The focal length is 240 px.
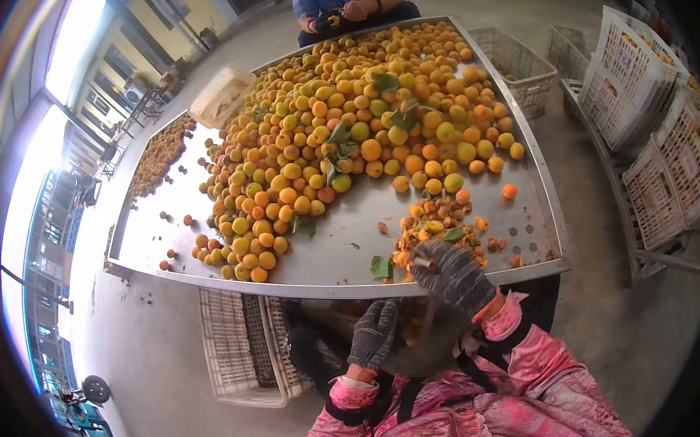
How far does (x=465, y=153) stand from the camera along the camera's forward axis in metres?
0.472

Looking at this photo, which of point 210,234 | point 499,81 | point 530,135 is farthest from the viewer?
point 210,234

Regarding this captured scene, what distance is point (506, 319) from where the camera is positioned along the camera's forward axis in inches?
9.58

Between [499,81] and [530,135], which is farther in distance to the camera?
[499,81]

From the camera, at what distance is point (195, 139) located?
1020 mm

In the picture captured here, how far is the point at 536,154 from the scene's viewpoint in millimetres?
387

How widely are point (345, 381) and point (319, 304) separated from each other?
1.620ft

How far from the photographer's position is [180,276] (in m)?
0.607

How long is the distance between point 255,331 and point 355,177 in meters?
0.805

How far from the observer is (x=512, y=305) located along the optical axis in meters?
0.250

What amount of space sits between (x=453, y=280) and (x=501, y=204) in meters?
0.275

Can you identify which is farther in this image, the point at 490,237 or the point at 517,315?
the point at 490,237

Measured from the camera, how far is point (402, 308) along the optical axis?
0.692m

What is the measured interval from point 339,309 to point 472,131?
2.313 ft

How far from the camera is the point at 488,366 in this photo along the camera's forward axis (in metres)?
0.365

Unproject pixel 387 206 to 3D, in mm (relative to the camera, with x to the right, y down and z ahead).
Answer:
(86, -28, 550)

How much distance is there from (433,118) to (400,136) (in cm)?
8.7

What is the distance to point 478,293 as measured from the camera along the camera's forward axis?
10.43 inches

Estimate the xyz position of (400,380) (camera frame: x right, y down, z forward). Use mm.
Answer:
(109, 365, 440)

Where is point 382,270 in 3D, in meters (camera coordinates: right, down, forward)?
(0.064, 0.105, 0.469)

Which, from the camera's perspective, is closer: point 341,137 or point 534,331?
point 534,331

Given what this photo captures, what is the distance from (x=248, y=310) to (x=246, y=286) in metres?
0.554

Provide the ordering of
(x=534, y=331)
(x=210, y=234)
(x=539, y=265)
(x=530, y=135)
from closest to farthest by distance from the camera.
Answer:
1. (x=534, y=331)
2. (x=539, y=265)
3. (x=530, y=135)
4. (x=210, y=234)
